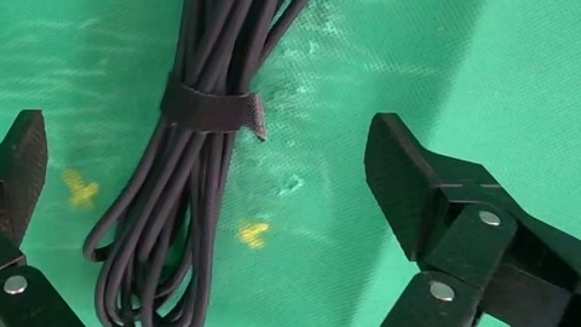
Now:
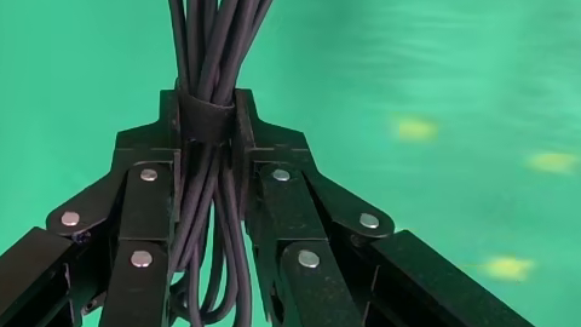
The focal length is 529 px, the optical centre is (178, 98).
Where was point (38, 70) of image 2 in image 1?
out of view
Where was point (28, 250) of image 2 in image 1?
on the gripper
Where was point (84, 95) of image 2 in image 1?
out of view
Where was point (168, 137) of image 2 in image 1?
on the gripper
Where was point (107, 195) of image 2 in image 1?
on the gripper
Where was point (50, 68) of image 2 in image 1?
out of view
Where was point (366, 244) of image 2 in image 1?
on the gripper
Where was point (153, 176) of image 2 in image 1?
on the gripper
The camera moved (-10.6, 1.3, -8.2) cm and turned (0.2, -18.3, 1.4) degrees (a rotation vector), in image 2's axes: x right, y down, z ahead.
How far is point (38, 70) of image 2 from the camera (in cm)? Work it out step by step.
Same point in image 1: out of view, so can't triangulate
Estimated depth: about 29.3 cm
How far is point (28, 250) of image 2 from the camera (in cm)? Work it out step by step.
Same point in image 1: it moves with the camera, so can't triangulate
Estimated depth: about 9.9 cm
